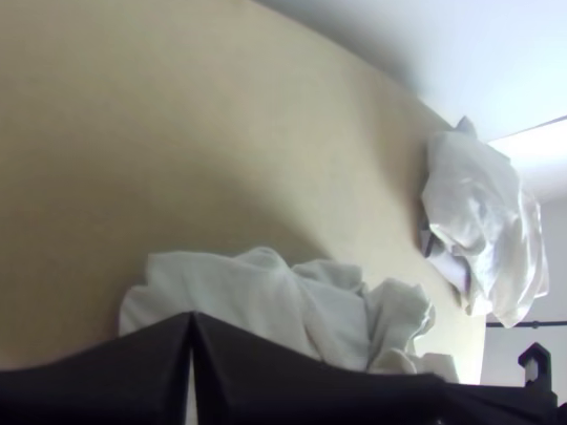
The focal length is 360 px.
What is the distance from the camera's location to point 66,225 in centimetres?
20.3

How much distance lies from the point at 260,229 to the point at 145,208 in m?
0.101

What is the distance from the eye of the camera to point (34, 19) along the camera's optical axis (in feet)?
0.666

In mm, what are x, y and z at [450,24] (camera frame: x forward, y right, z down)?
(528, 315, -321)

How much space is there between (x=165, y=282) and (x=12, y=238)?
0.341 ft

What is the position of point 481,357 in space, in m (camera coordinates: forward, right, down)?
(0.622, 0.424, 0.278)

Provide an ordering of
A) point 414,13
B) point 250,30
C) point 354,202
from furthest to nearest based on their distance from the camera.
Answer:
point 414,13, point 354,202, point 250,30

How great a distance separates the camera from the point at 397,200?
0.452 meters

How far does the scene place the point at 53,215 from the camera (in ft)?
0.650

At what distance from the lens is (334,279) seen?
30.5 cm

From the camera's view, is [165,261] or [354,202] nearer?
[165,261]

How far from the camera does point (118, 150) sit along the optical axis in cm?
23.5

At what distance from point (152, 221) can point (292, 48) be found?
0.255 metres

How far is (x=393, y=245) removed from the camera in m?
0.430

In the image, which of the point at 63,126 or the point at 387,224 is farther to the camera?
the point at 387,224

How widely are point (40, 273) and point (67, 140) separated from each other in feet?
0.307

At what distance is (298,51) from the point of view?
384 millimetres

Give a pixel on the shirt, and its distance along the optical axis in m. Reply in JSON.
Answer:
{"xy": [247, 294], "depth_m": 0.207}
